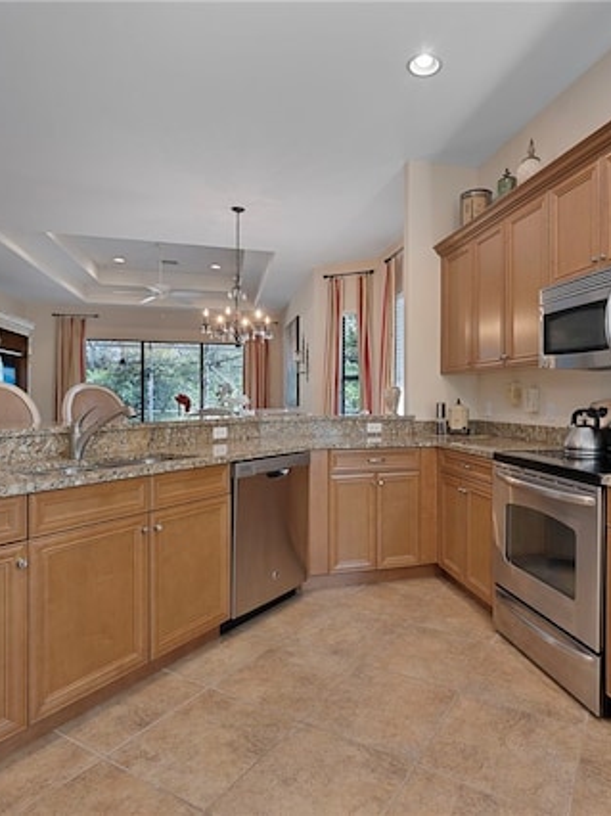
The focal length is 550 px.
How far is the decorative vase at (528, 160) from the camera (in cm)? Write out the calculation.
Endpoints: (534, 141), (516, 181)
Actual size ≈ 23.7 cm
Size in the image = sqrt((534 - 516)^2 + (181 - 141)^2) = 44 px
Distance = focal length * actual size / size in the image = 550 * 23.7 / 44 = 296.2 cm
